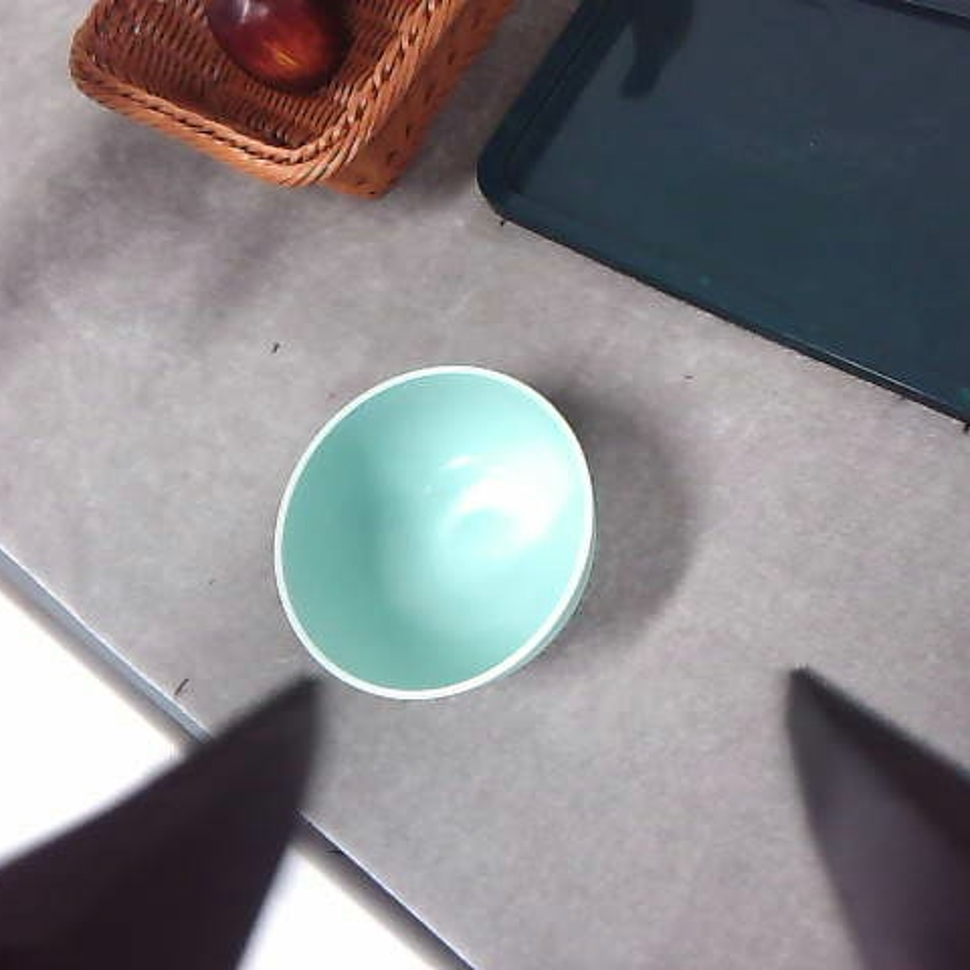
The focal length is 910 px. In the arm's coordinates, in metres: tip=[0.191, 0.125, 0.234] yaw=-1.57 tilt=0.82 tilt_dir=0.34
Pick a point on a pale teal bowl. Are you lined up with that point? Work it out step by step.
Pale teal bowl: pixel (435, 530)
Where the gripper would land if it went straight down: (758, 796)
Offset right in the image ~ -0.122 m
Offset up in the image ~ 0.103 m
Image right, in the arm's axes = (cos(yaw), sin(yaw)) = (cos(-1.57), sin(-1.57)) = (0.001, -1.000)
Image up, in the arm's axes = (-sin(yaw), cos(yaw)) = (1.000, 0.001)
Move = offset right * image right + offset up * image up = -0.122 * (0.001, -1.000) + 0.103 * (1.000, 0.001) = (0.103, 0.122) m
New position = tip + move = (0.191, 0.125) + (0.103, 0.122) = (0.294, 0.247) m
Distance to move = sqrt(0.103**2 + 0.122**2) = 0.160 m
Lined up (within 0.02 m)? 0.160 >= 0.02, so no
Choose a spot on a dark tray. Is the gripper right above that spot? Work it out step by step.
Dark tray: pixel (920, 190)
Where the gripper would land if it went straight down: (758, 796)
Offset right in the image ~ 0.079 m
Offset up in the image ~ 0.221 m
Image right, in the arm's axes = (cos(yaw), sin(yaw)) = (cos(-1.57), sin(-1.57)) = (0.001, -1.000)
Image up, in the arm's axes = (-sin(yaw), cos(yaw)) = (1.000, 0.001)
Move = offset right * image right + offset up * image up = 0.079 * (0.001, -1.000) + 0.221 * (1.000, 0.001) = (0.221, -0.079) m
New position = tip + move = (0.191, 0.125) + (0.221, -0.079) = (0.412, 0.046) m
Distance to move = sqrt(0.221**2 + (-0.079)**2) = 0.235 m
Lined up (within 0.02 m)? 0.235 >= 0.02, so no
